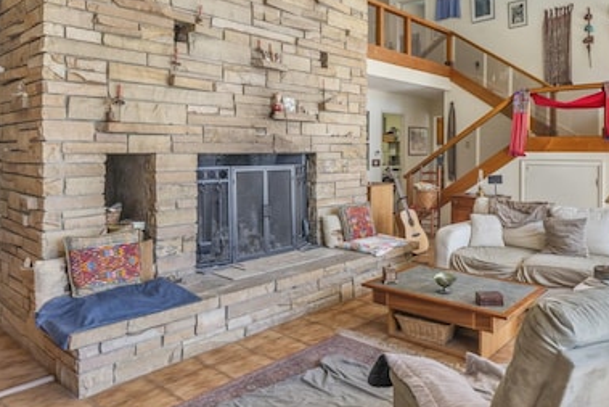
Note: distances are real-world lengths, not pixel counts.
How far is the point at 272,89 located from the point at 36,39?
1856mm

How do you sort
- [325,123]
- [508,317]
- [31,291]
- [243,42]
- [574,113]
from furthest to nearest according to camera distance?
[574,113]
[325,123]
[243,42]
[31,291]
[508,317]

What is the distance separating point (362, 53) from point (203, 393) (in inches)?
152

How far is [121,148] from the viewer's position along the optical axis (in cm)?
363

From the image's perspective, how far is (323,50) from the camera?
16.0ft

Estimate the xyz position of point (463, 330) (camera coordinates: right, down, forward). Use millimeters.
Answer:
(1208, 946, 3577)

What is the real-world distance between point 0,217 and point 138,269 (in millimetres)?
1271

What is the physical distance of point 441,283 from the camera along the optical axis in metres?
3.32

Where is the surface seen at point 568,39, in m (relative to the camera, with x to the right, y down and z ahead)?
(4.34, -2.69, 7.13)

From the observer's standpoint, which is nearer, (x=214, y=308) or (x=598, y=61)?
(x=214, y=308)

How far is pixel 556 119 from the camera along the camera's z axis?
6176 mm

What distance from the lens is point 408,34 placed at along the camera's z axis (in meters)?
7.04

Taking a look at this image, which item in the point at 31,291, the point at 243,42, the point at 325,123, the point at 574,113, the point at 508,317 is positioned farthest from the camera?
the point at 574,113

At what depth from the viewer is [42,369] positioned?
3360 millimetres

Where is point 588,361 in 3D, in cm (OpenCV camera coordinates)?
(67, 37, 109)

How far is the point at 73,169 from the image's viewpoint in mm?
3438

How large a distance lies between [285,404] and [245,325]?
1116 millimetres

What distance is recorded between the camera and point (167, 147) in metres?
3.84

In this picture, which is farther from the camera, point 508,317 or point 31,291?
point 31,291

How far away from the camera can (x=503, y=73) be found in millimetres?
7179

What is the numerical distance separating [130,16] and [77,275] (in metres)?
1.84

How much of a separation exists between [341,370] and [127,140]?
2.20 metres

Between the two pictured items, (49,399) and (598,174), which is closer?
(49,399)
